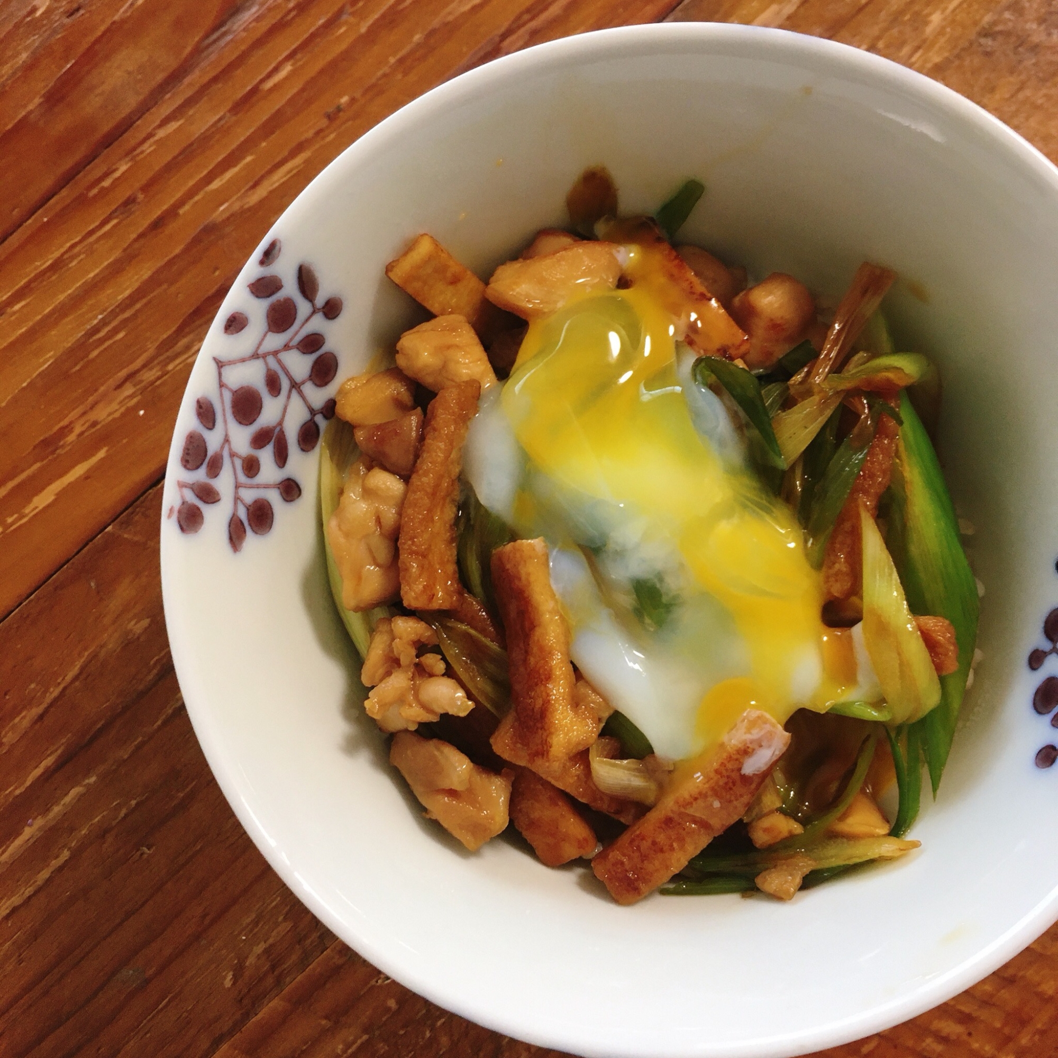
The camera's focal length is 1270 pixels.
- Report the longest visible dimension of the green onion located at [933, 570].
a: 0.066 meters
b: 0.030 meters
- a
- Looking at the runny egg yolk, how wide is it?
a: 0.167 meters
b: 0.036 meters
c: 0.060 meters
d: 0.100 meters
- b
- How long is it, the runny egg yolk?
a: 0.076 meters
b: 0.322 meters
c: 0.157 meters
- a
